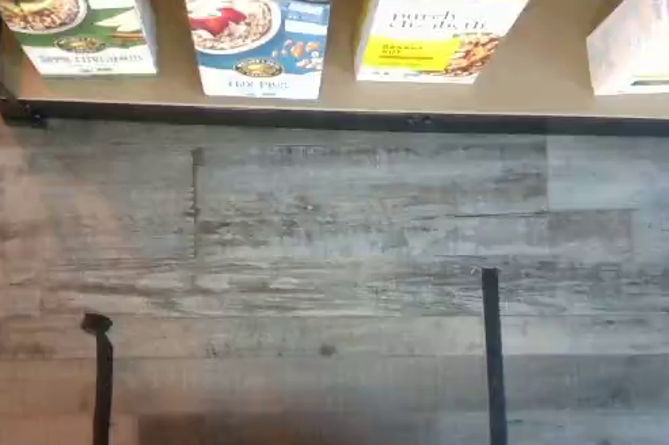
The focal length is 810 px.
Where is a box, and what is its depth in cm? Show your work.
Pixel: (259, 45)
Edge pixels: (194, 46), (325, 46)
Apparent size = 325 - 194 = 131 px
Real size ≈ 12.4 cm
Depth = focal length × real size / apparent size = 810 × 12.4 / 131 = 76.7 cm
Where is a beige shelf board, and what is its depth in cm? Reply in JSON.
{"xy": [538, 76], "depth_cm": 91.6}
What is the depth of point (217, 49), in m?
0.78
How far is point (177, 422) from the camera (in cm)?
95.9
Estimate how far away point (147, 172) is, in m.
0.97
